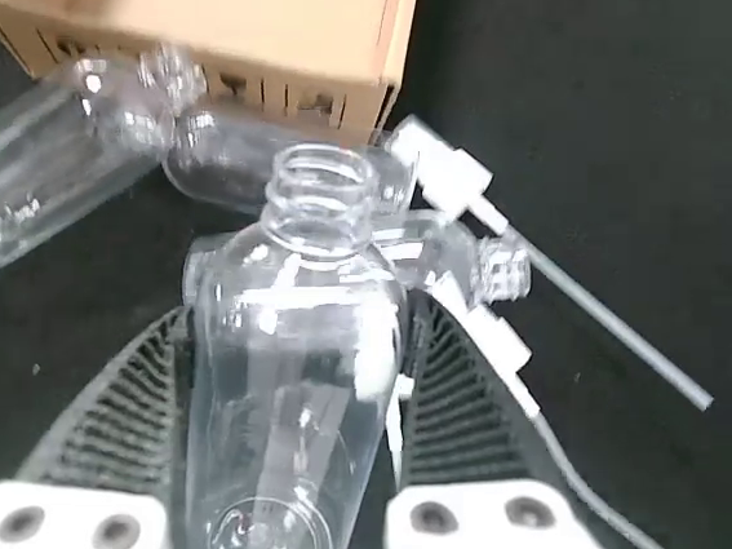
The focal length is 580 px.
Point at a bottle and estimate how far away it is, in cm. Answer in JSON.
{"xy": [300, 324], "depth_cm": 11.4}
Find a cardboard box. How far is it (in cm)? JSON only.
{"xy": [294, 21], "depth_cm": 26.5}
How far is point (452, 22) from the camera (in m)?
0.268
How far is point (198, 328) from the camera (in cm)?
12.1
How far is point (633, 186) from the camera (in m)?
0.248
